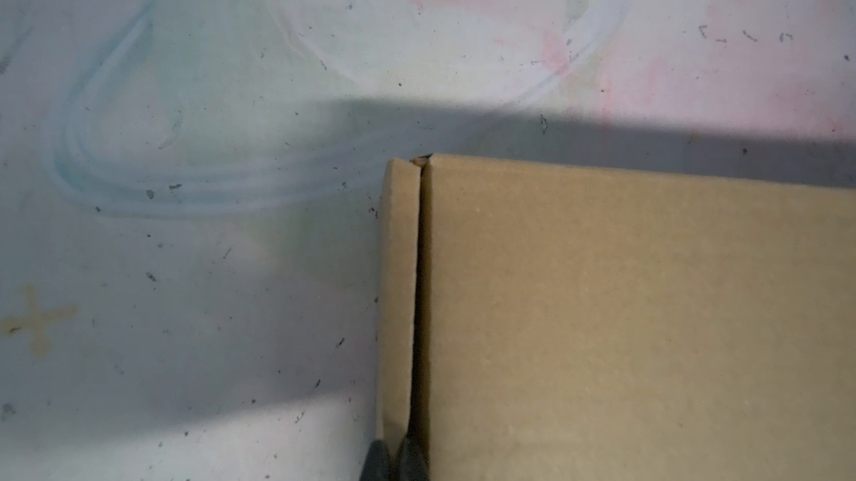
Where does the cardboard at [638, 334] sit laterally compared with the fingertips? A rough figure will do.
right 8 centimetres
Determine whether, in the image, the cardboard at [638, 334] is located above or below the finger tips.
above
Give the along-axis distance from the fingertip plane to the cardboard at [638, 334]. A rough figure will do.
about 3 centimetres
